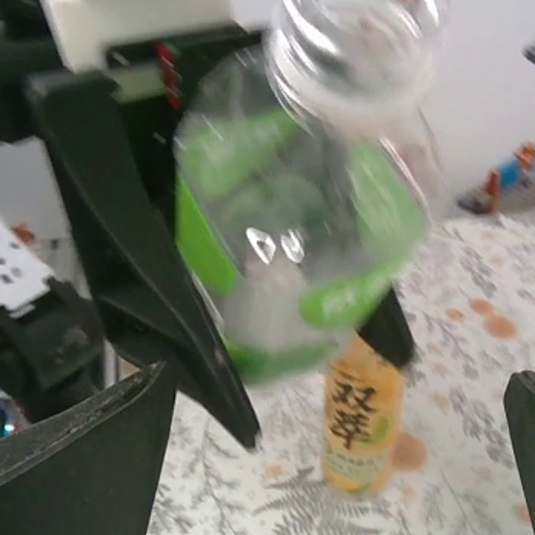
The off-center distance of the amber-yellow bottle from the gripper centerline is 12 millimeters to the right.
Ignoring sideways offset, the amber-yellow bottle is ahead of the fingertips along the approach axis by 144 millimeters.
